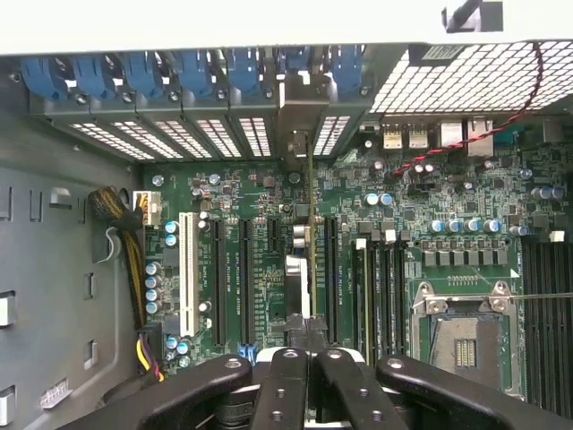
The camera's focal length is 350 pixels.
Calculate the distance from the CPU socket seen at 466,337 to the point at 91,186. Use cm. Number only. 27.1
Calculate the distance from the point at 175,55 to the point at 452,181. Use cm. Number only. 21.0
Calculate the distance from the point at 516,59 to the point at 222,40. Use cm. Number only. 13.1
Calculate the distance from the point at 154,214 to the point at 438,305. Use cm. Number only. 21.2
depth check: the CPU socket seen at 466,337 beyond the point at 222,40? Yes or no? Yes
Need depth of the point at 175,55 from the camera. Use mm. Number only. 137
